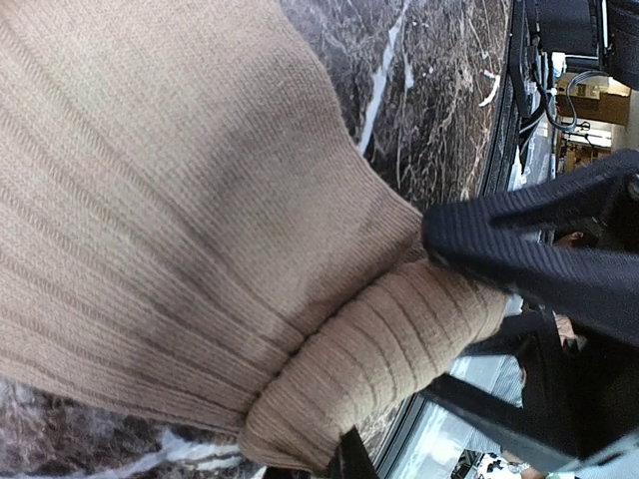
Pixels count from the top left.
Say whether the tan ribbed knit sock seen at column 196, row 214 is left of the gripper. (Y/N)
Y
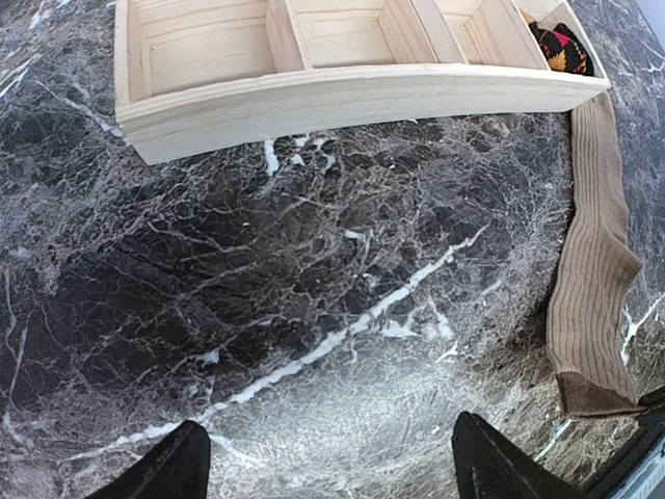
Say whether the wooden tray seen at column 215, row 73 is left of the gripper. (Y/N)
Y
